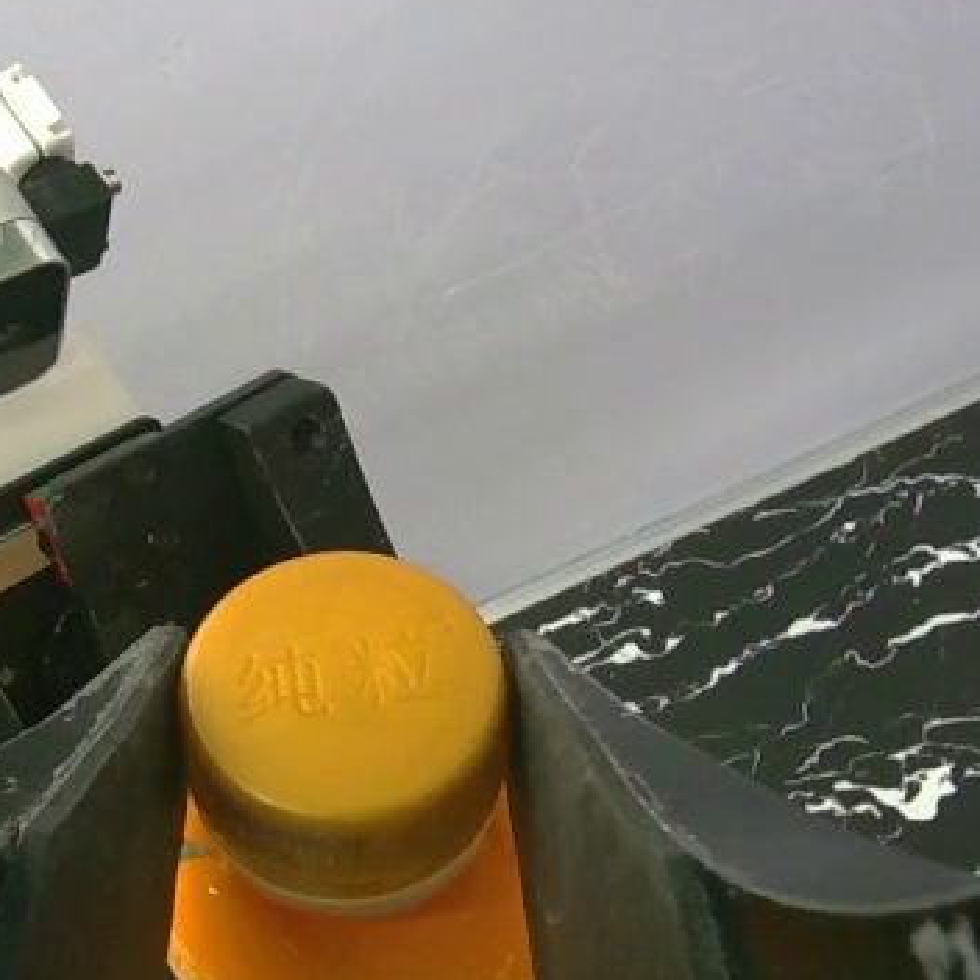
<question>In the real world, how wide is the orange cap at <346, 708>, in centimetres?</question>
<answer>roughly 3.6 centimetres</answer>
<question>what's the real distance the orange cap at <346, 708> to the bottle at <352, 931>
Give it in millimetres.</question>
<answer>Roughly 30 millimetres in a straight line.</answer>
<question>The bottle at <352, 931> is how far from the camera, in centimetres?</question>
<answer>Approximately 13.4 centimetres.</answer>
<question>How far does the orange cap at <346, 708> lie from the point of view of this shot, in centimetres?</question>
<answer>Depth: 12.6 centimetres.</answer>
